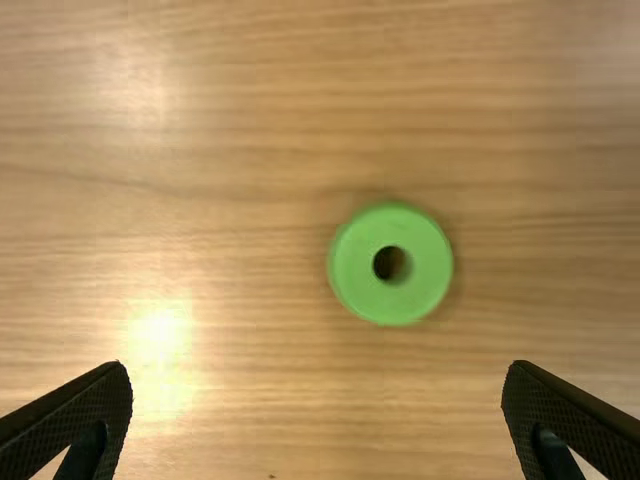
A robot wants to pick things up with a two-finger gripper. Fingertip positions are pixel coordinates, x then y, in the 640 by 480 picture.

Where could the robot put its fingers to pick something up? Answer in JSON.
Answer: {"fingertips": [[338, 325], [433, 196]]}

